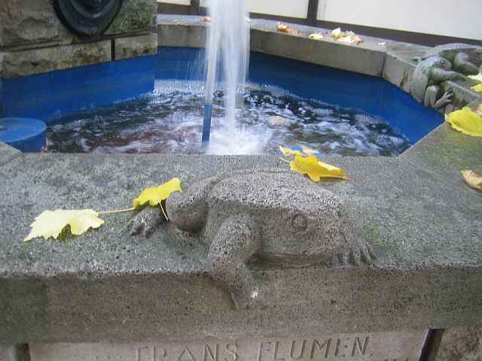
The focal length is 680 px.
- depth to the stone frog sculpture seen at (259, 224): 0.920 m
